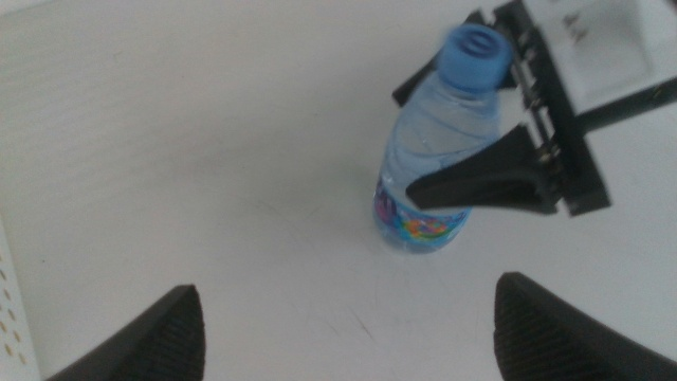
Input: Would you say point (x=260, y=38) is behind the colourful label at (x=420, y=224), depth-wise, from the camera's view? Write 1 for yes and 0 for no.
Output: 1
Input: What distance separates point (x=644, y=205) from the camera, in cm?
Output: Maybe 36 cm.
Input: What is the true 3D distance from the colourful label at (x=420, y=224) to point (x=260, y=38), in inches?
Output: Straight line: 12 in.
